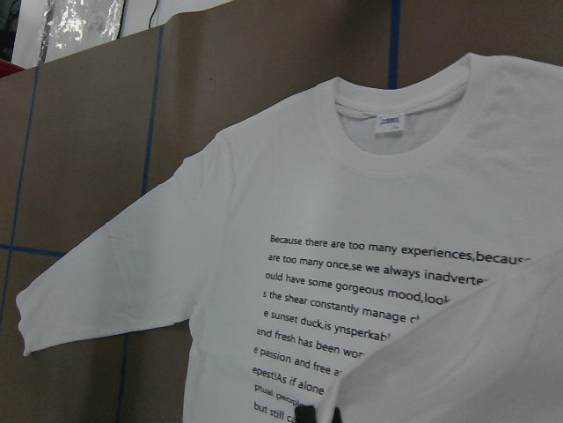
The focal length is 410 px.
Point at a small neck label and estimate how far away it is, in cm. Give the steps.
Pixel: (390, 122)
Endpoints: (376, 123), (403, 121)
Size in the image = sqrt((403 - 376)**2 + (123 - 121)**2) = 27 px
Physical size ~ 2.9 cm
Depth = focal length * physical size / size in the image = 410 * 2.9 / 27 = 44.0 cm
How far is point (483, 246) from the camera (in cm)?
37.8
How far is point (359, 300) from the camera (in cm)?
43.5
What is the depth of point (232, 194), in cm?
55.1
